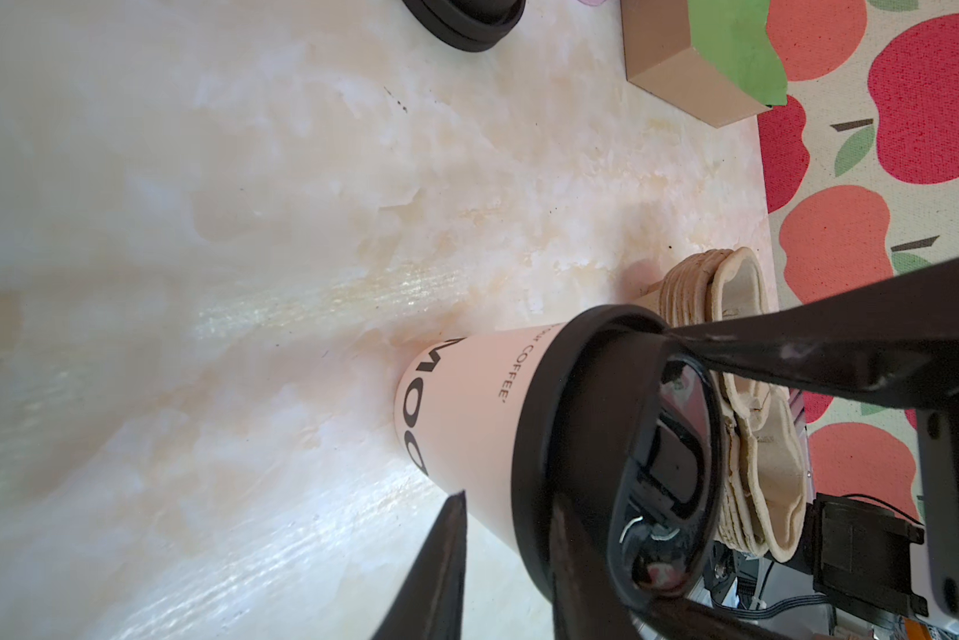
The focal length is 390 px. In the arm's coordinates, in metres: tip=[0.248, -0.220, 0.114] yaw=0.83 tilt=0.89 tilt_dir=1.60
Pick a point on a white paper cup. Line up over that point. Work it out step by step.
White paper cup: at (470, 407)
Where the gripper would land: (352, 431)
Error right in the image ≈ 0.013 m
Error up in the image ≈ 0.016 m
Image right, in the arm's axes = (cos(yaw), sin(yaw)) = (cos(0.83), sin(0.83)) = (0.675, 0.738)
Image up, in the arm's axes = (-sin(yaw), cos(yaw)) = (-0.738, 0.675)
Move = error right × image right + error up × image up = 0.013 × (0.675, 0.738) + 0.016 × (-0.738, 0.675) = (-0.003, 0.020) m
Goal = tip + move = (0.248, -0.220) + (-0.003, 0.020) = (0.245, -0.200) m
Distance to move = √((-0.003)² + 0.020²) = 0.02022 m
Lined up before moving (within 0.02 m)? 0.02022 ≥ 0.02, so no
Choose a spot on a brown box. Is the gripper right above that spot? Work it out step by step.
Brown box: at (674, 51)
Where the gripper would land: (352, 431)
Error right in the image ≈ 0.229 m
Error up in the image ≈ 0.249 m
Image right, in the arm's axes = (cos(yaw), sin(yaw)) = (cos(0.83), sin(0.83)) = (0.675, 0.738)
Image up, in the arm's axes = (-sin(yaw), cos(yaw)) = (-0.738, 0.675)
Move = error right × image right + error up × image up = 0.229 × (0.675, 0.738) + 0.249 × (-0.738, 0.675) = (-0.029, 0.337) m
Goal = tip + move = (0.248, -0.220) + (-0.029, 0.337) = (0.219, 0.117) m
Distance to move = √((-0.029)² + 0.337²) = 0.338 m
Lined up (within 0.02 m)? 0.338 ≥ 0.02, so no
